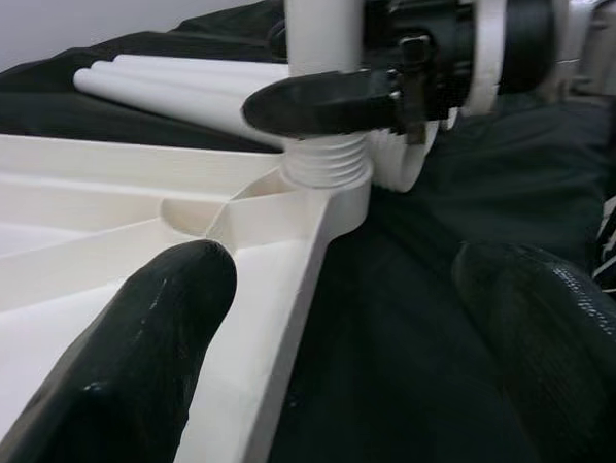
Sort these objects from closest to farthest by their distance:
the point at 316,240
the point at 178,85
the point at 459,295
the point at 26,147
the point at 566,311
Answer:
the point at 566,311 < the point at 459,295 < the point at 316,240 < the point at 26,147 < the point at 178,85

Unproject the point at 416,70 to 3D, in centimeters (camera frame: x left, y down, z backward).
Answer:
(-4.8, -7.1, -18.3)

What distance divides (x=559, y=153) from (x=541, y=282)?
0.967 ft

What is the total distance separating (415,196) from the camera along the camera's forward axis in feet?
0.891

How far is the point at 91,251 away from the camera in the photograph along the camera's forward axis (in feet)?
0.729

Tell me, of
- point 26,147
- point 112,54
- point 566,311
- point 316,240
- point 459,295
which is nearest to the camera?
point 566,311

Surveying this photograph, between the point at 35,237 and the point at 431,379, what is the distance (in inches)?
9.56

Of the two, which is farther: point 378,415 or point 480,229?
point 480,229

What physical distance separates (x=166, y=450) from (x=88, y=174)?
0.854ft

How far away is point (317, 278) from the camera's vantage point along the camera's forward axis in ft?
0.734

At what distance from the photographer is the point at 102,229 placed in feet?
0.856

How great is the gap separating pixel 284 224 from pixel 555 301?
0.183m

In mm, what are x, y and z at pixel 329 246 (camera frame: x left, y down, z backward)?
(-13, 9, -247)

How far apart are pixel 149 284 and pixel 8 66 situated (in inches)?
22.99

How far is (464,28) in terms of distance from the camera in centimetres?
18.0

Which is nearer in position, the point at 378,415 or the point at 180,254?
the point at 180,254

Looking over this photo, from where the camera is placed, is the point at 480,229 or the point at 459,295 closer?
the point at 459,295

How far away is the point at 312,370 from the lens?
18.6 cm

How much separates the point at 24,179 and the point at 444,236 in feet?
0.904

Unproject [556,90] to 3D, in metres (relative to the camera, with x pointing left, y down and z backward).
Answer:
(-0.117, -0.066, -0.194)

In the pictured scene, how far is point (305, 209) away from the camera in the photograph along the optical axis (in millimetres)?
241

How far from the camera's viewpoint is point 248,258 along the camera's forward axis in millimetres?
240

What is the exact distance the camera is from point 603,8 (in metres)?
0.172
